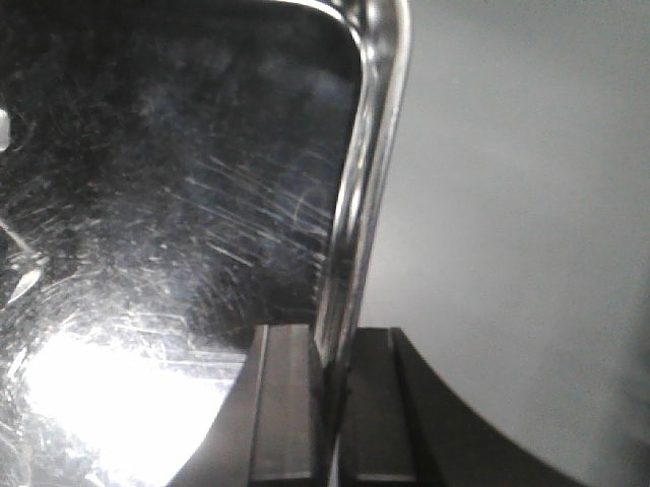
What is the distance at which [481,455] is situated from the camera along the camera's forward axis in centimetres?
6.8

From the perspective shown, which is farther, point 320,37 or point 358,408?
point 320,37

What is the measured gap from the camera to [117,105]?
0.493 ft

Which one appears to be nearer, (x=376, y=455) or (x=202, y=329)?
(x=376, y=455)

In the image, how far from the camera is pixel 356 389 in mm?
93

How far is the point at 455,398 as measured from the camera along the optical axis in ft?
0.28

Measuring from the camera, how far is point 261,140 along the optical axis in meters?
0.15

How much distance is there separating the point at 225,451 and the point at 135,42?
124 millimetres

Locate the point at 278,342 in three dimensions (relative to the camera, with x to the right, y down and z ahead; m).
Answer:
(-0.009, 0.024, 0.103)

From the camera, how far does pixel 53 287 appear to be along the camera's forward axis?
154 millimetres

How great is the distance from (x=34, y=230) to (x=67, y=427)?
0.198 feet

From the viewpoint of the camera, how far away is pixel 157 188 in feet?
0.50

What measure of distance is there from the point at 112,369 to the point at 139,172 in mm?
61

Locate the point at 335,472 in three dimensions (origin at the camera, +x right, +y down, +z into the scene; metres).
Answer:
(0.002, 0.043, 0.089)

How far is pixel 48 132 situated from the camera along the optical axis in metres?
0.15

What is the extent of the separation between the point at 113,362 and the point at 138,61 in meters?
0.09

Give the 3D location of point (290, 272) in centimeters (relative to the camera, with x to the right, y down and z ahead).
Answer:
(-1.0, 1.4, 15.4)

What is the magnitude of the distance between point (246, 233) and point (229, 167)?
0.069ft

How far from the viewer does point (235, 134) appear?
0.498ft

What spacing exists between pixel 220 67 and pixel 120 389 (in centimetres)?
10.2
